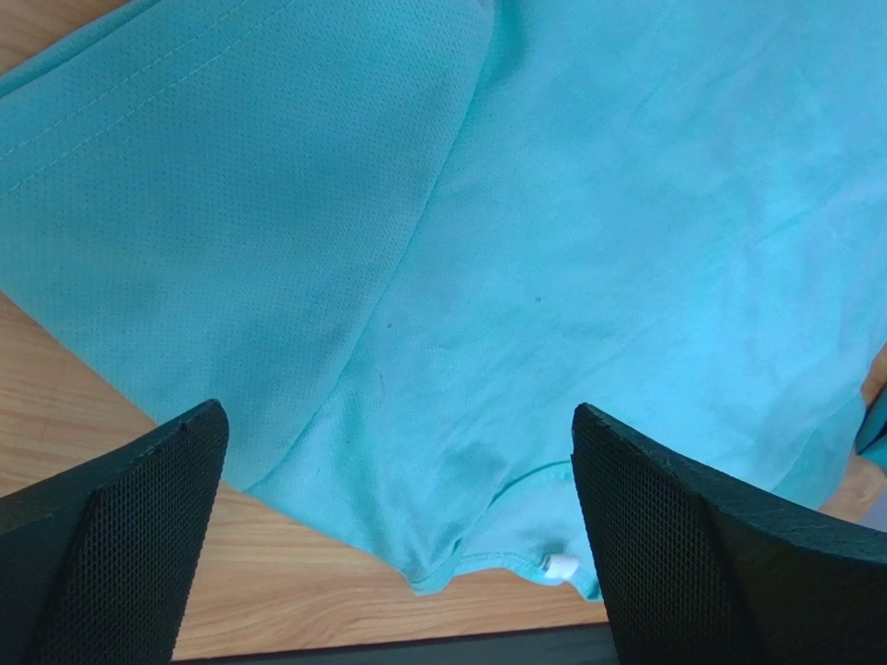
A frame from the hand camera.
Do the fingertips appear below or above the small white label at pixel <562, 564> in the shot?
Above.
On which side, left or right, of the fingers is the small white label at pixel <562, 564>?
right
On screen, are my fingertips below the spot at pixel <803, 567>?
No.
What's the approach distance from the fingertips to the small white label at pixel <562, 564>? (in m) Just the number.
0.042
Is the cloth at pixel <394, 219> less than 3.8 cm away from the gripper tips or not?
No.
